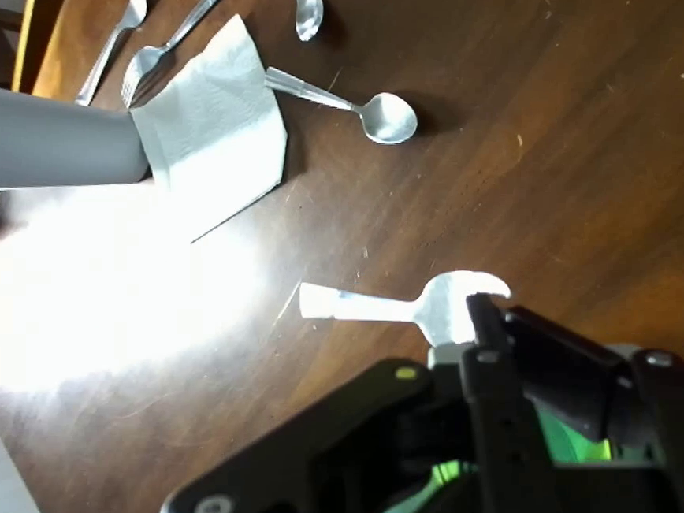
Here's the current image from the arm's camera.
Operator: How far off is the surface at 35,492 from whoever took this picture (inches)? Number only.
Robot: 32.8
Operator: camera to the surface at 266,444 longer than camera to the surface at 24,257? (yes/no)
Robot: no
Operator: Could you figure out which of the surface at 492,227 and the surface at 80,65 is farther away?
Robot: surface at 80,65
